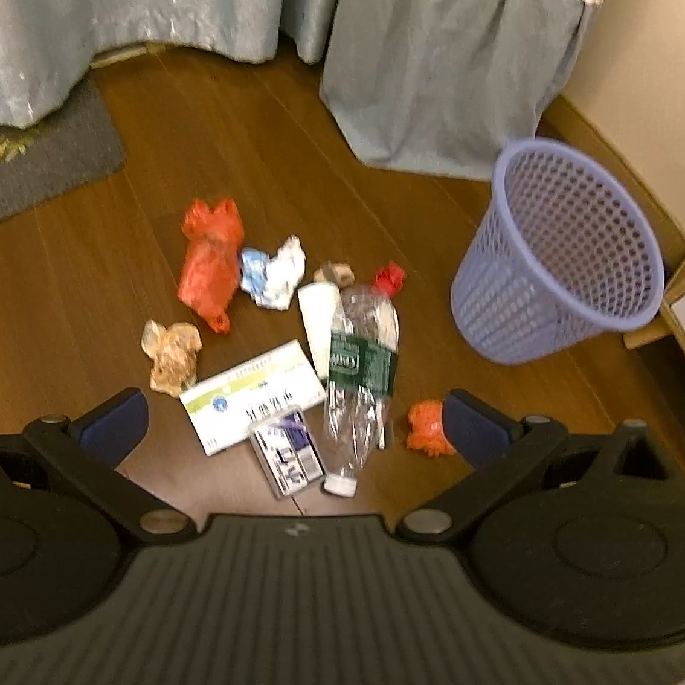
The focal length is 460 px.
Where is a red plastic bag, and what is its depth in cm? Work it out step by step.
Position in the image: (215, 233)
Opposite edges: (185, 263), (239, 266)
Apparent span = sqrt((239 - 185)**2 + (266 - 263)**2) = 54 px
Real span ~ 5.6 cm
Distance = focal length * real span / apparent span = 460 * 5.6 / 54 = 47.7 cm
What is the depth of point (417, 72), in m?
0.527
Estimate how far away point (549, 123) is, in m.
0.775
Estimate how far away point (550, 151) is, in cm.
43.3
